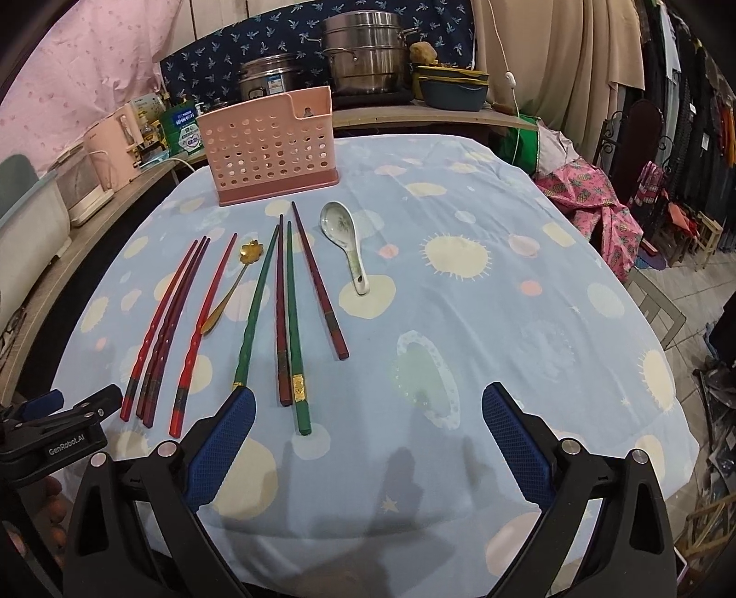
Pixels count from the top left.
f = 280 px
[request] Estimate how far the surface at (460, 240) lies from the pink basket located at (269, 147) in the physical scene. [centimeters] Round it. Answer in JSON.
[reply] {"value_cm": 27}
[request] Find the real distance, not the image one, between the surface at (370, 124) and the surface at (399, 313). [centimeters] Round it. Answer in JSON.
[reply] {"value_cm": 65}
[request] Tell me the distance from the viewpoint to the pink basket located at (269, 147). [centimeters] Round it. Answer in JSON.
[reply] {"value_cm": 32}
